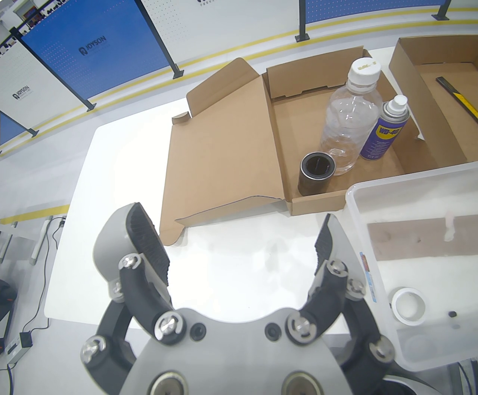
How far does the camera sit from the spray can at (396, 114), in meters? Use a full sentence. The depth of the spray can at (396, 114) is 0.23 m.
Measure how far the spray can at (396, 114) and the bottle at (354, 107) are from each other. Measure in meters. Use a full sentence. The straight-line distance between the spray can at (396, 114) and the bottle at (354, 107) is 0.09 m.
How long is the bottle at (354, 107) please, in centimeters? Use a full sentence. At full length, the bottle at (354, 107) measures close to 12 cm.
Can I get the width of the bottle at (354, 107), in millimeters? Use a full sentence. The real-world width of the bottle at (354, 107) is close to 62 mm.
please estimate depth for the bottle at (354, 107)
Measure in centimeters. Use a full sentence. In camera coordinates, the bottle at (354, 107) has a depth of 20 cm.
